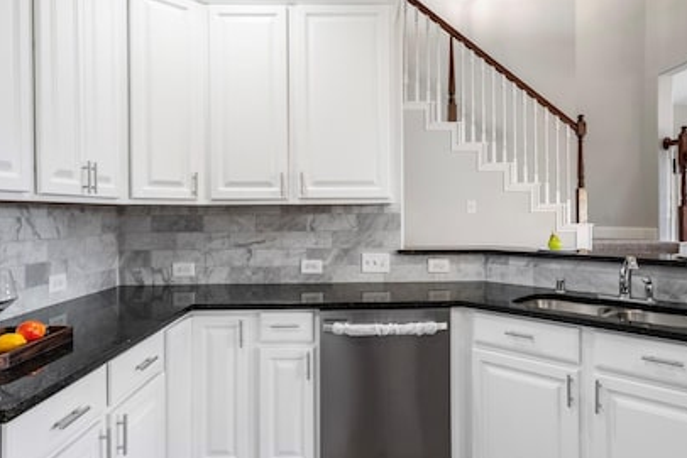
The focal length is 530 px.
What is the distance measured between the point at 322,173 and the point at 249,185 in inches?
16.2

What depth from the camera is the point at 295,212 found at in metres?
3.34

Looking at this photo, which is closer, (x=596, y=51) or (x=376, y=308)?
(x=376, y=308)

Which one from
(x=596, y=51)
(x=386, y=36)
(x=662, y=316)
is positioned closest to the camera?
(x=662, y=316)

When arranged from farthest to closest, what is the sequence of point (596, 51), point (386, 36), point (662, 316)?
1. point (596, 51)
2. point (386, 36)
3. point (662, 316)

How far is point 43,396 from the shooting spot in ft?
4.59

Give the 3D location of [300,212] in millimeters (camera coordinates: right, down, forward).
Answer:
(-263, -111, 3342)

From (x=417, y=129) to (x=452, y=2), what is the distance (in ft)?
7.29

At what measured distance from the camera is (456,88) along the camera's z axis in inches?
191

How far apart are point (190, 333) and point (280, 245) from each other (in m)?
0.89

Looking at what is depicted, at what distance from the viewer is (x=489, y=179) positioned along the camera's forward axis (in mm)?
4519

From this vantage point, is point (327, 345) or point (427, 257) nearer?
point (327, 345)

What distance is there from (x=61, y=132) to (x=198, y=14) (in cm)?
118

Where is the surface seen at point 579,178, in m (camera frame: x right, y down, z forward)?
(2.17, -0.47, 4.70)

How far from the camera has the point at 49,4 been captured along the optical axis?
2.00 m

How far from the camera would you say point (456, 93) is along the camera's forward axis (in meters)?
4.88

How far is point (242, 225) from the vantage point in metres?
3.34

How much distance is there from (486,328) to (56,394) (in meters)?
1.80

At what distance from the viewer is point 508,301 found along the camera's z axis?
259 centimetres

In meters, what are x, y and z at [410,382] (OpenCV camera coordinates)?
(0.34, 0.75, 2.62)

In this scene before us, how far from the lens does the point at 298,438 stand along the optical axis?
8.74 ft

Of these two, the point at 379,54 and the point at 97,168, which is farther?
the point at 379,54

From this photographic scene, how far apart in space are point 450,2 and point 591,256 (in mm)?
4114
